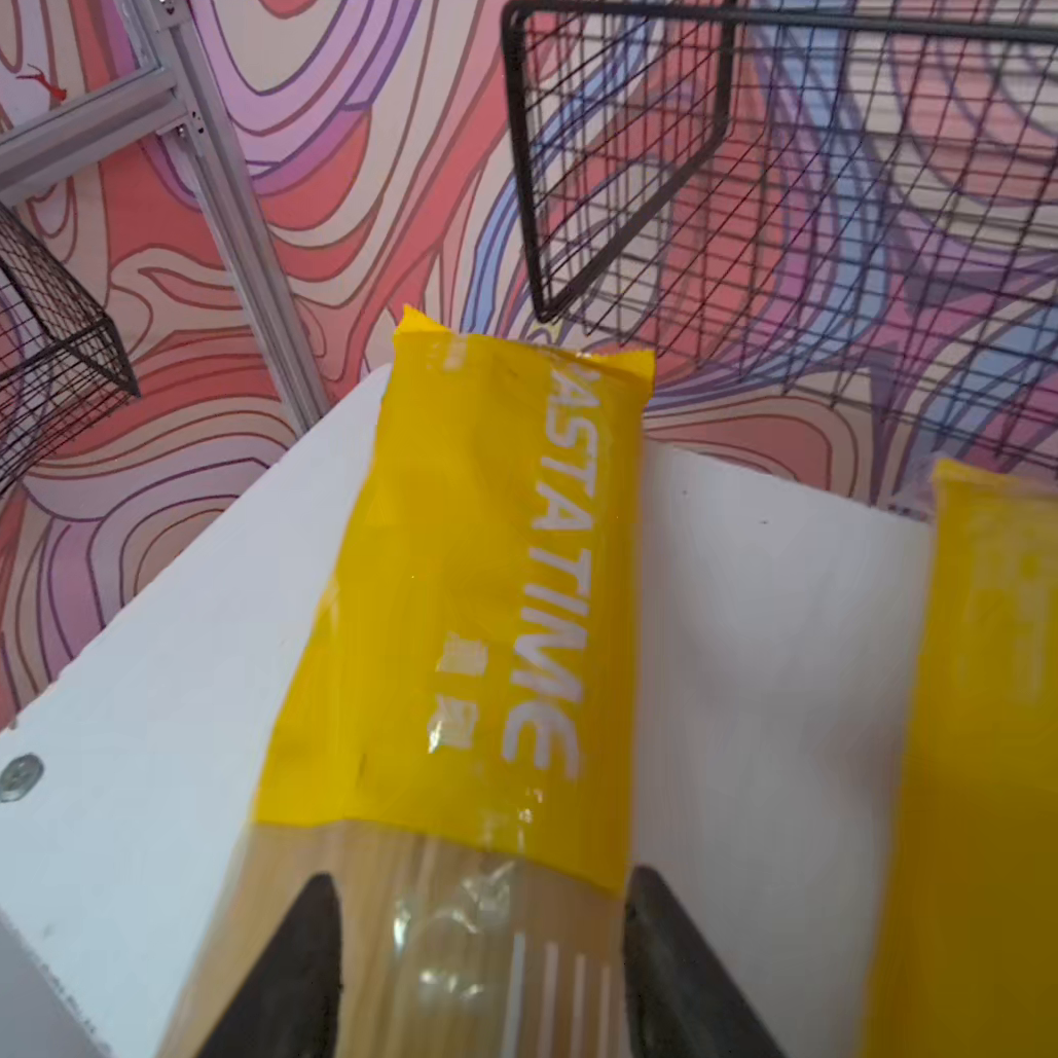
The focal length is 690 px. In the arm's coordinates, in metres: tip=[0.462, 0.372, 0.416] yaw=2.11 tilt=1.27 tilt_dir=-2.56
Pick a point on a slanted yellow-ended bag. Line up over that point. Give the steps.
Slanted yellow-ended bag: at (443, 787)
Where the gripper would land: (486, 961)
Error right in the picture ≈ -0.007 m
Error up in the picture ≈ 0.026 m
Picture right, in the arm's axes = (cos(yaw), sin(yaw)) = (cos(2.11), sin(2.11)) = (-0.513, 0.858)
Picture up, in the arm's axes = (-sin(yaw), cos(yaw)) = (-0.858, -0.513)
Move = error right × picture right + error up × picture up = -0.007 × (-0.513, 0.858) + 0.026 × (-0.858, -0.513) = (-0.019, -0.019) m
New position = tip + move = (0.462, 0.372) + (-0.019, -0.019) = (0.443, 0.353) m
Distance to move = √((-0.019)² + (-0.019)²) = 0.027 m
Already lined up (within 0.02 m)? 0.027 ≥ 0.02, so no
